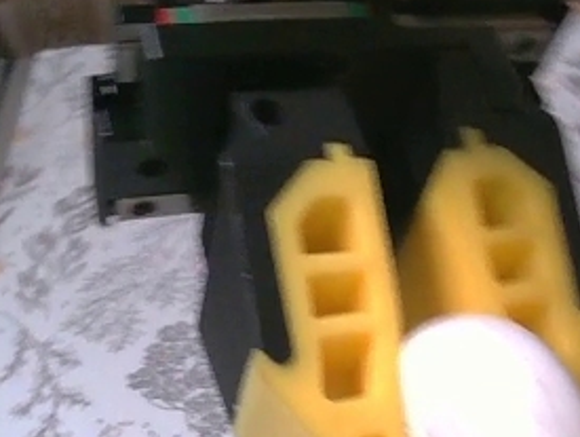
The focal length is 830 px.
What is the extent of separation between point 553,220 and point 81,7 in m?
0.638

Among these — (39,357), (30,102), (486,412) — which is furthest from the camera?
(30,102)

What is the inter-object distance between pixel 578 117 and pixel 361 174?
440 mm

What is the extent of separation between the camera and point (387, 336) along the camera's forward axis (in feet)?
0.445

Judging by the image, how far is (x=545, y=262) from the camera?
14.9cm

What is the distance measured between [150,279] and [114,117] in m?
0.274

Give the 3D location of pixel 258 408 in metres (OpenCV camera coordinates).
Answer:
(-0.005, 0.032, 0.138)

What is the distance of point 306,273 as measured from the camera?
0.135 metres

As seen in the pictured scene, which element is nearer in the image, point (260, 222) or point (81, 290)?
point (260, 222)

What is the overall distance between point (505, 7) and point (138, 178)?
0.282 ft

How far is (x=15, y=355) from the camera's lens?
394 mm

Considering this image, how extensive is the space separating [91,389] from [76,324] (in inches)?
1.82

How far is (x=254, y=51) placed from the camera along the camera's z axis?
14.9 centimetres

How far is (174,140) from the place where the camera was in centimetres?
16.3

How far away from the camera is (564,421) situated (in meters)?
0.116

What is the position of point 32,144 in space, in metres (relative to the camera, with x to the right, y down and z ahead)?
(-0.168, -0.048, 0.548)

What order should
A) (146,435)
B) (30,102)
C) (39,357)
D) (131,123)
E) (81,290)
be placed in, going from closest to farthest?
1. (131,123)
2. (146,435)
3. (39,357)
4. (81,290)
5. (30,102)

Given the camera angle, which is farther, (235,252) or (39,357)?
(39,357)

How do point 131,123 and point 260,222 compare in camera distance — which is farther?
point 131,123

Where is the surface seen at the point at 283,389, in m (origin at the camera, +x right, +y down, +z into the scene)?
(-0.001, 0.027, 0.130)

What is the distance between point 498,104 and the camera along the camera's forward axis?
0.506 feet

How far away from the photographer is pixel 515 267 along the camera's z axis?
15.0cm

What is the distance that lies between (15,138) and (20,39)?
208 millimetres
